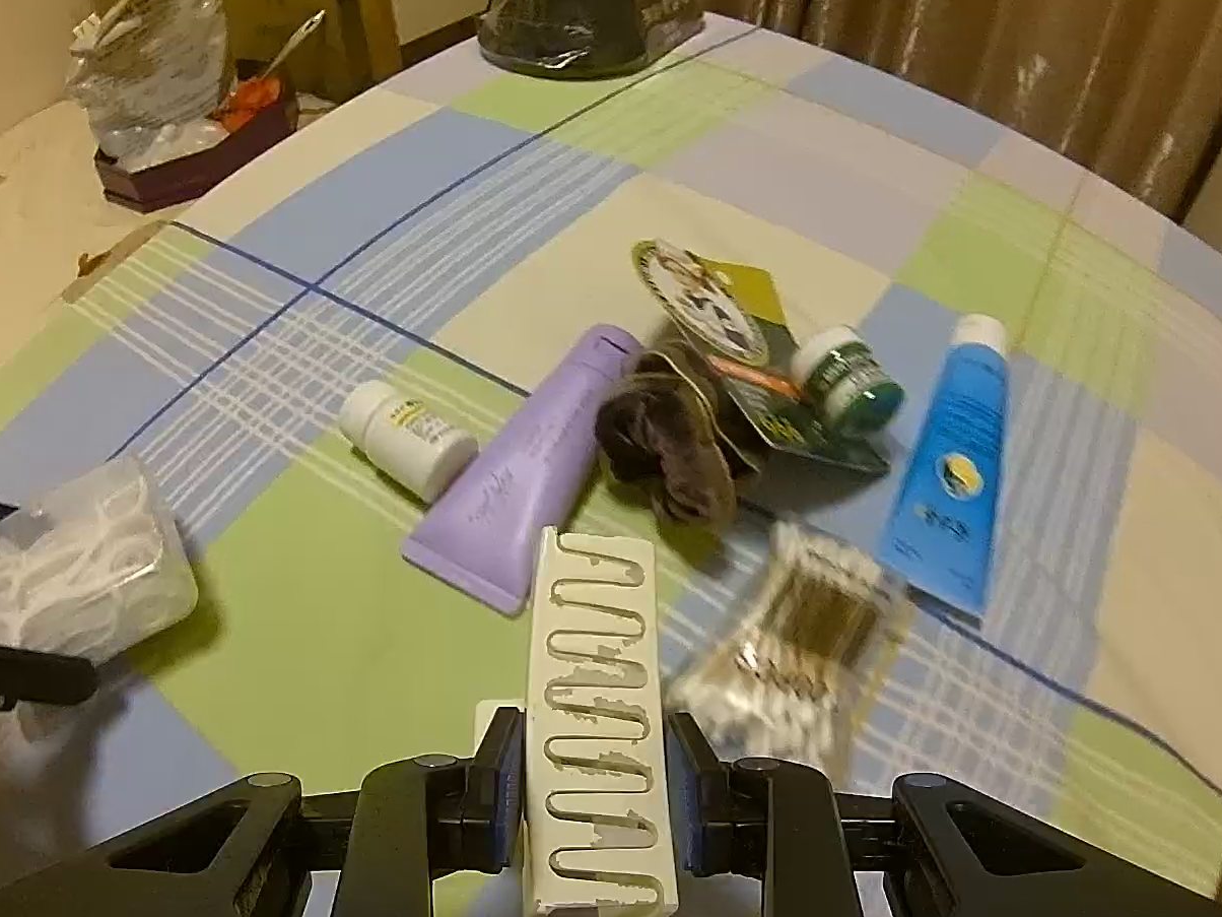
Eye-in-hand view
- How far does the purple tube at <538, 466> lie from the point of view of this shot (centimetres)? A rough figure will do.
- I'd estimate 24 cm.
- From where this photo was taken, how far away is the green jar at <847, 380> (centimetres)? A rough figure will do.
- About 24 cm.
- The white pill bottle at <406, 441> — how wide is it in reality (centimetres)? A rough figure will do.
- Just about 3 cm.
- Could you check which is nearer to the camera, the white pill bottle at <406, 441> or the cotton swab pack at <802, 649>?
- The nearer one is the cotton swab pack.
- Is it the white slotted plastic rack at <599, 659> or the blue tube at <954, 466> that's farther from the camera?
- The blue tube, I'd say.
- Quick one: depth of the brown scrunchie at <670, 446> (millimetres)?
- The camera is 216 mm from the brown scrunchie at <670, 446>.
